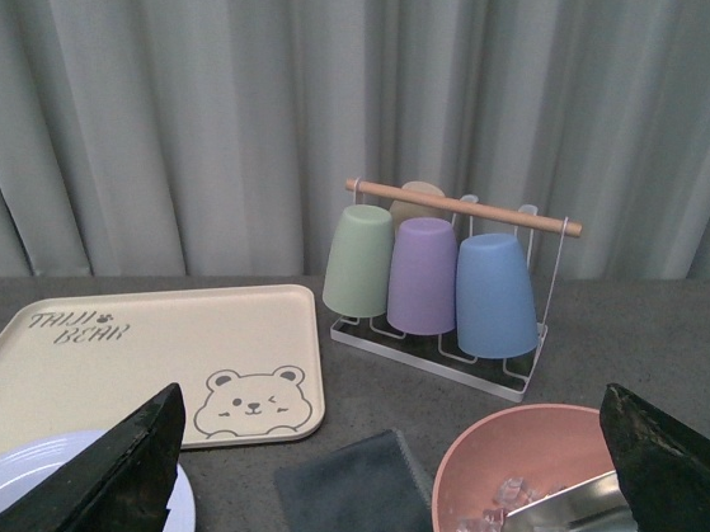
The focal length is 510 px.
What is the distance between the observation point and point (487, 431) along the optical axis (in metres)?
0.360

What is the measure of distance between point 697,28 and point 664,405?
44.2cm

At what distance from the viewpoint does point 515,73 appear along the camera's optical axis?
63.5 centimetres

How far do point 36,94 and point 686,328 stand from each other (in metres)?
0.861

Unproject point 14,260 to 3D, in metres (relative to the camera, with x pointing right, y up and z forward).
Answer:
(-0.500, 0.008, 0.724)

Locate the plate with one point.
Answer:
(10, 493)

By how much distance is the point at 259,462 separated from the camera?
0.446 m

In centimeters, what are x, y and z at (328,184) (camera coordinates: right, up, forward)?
(-3.7, 11.2, 70.1)

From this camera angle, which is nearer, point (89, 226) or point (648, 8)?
point (648, 8)

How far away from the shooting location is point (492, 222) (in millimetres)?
533

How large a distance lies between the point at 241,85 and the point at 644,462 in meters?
0.604

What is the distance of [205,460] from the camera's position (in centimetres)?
44.8

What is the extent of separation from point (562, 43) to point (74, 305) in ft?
2.321

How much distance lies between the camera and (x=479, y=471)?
0.360 meters

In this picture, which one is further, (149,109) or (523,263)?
(149,109)

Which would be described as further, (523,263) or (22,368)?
(22,368)

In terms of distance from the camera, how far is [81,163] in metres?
0.665

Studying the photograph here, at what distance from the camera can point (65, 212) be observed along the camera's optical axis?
693 mm

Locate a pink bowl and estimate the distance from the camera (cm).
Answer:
(493, 443), 36.7 cm
